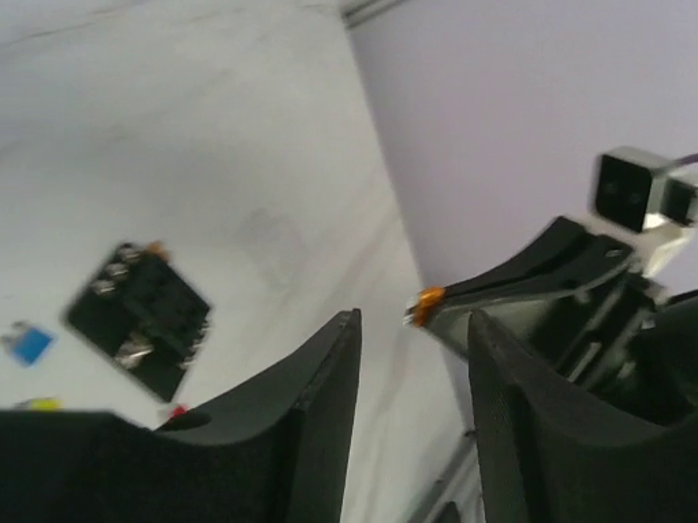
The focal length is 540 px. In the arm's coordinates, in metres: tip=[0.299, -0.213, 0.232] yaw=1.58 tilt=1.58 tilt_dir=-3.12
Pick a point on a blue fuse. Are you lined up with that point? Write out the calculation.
Blue fuse: pixel (26, 342)
Where the gripper would land if lowered vertically: left of the image
Offset right in the image: about 0.014 m
Offset up in the image: about 0.058 m
Image right, in the arm's axes = (cos(yaw), sin(yaw)) = (cos(1.58), sin(1.58)) = (-0.009, 1.000)
Image up, in the arm's axes = (-sin(yaw), cos(yaw)) = (-1.000, -0.009)
Move = offset right * image right + offset up * image up = 0.014 * (-0.009, 1.000) + 0.058 * (-1.000, -0.009) = (-0.058, 0.013) m
Goal = tip + move = (0.299, -0.213) + (-0.058, 0.013) = (0.241, -0.200) m
Length of the move = sqrt((-0.058)^2 + 0.013^2) = 0.059 m
Lined up (within 0.02 m)? 0.059 >= 0.02, so no
